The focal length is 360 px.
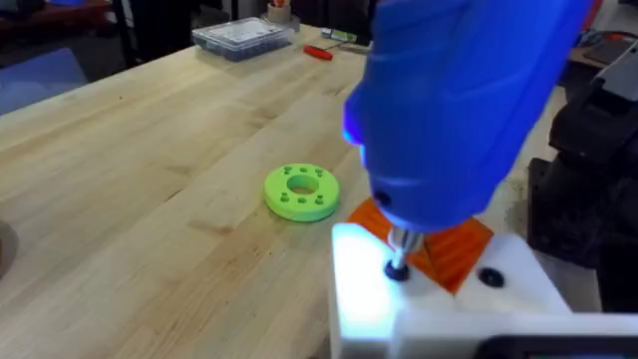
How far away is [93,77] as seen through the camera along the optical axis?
249.1cm

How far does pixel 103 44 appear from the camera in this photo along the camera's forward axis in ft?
9.738

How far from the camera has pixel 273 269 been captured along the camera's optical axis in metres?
0.348

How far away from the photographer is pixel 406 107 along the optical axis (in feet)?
0.302

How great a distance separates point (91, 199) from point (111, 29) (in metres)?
3.530

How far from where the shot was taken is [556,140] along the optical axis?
15.16 inches

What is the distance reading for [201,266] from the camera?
343 mm

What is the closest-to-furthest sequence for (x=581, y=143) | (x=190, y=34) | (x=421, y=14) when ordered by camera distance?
(x=421, y=14)
(x=581, y=143)
(x=190, y=34)

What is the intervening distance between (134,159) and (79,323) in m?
0.229

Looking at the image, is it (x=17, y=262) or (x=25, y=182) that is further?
(x=25, y=182)

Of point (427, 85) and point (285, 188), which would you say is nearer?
point (427, 85)

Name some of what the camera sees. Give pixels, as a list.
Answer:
- bright green ring (302,191)
- dark screw (396,273)

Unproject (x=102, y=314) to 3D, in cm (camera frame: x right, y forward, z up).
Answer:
(-17.5, 29.6, -10.7)

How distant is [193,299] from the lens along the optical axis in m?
0.315

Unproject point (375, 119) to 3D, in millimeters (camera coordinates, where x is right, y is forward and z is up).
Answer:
(16, 100, 18)

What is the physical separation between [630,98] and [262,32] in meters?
0.675

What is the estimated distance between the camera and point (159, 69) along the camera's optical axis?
0.687 metres

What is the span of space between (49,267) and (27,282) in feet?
0.062
